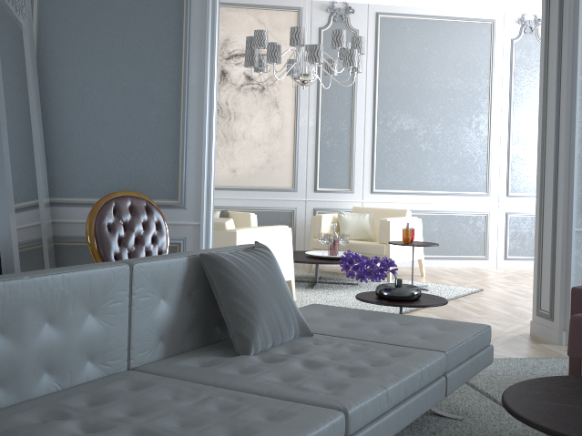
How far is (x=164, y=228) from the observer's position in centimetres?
408

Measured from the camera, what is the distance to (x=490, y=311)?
5793 mm

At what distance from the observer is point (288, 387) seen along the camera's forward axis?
7.29 feet

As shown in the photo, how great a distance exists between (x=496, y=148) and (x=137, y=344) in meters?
6.70

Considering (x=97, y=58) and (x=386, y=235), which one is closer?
(x=97, y=58)

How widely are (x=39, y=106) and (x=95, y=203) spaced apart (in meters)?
0.57

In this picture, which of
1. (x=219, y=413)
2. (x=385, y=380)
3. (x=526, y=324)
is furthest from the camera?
(x=526, y=324)

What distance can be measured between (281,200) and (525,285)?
242 cm

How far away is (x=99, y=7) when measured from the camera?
408 centimetres

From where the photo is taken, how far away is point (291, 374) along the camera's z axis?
7.72 feet

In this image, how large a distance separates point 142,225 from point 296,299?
7.35 feet

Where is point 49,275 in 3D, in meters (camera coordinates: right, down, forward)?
(-0.62, 0.15, 2.06)

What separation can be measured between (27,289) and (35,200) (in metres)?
1.68

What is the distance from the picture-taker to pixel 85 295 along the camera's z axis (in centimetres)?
218

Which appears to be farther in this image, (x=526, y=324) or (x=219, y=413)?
(x=526, y=324)

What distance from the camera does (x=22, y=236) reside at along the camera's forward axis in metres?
3.04

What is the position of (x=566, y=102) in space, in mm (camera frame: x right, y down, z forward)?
(1577, -663, 4652)

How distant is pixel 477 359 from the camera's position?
3.06 m

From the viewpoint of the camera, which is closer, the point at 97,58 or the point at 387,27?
the point at 97,58

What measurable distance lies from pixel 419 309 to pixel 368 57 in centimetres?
327

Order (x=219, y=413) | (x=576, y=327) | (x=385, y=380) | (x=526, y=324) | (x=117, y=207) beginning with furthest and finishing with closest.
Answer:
(x=526, y=324), (x=117, y=207), (x=576, y=327), (x=385, y=380), (x=219, y=413)

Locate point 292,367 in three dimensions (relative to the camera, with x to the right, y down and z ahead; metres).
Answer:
(0.00, 0.44, 2.43)

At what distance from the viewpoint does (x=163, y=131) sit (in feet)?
13.7
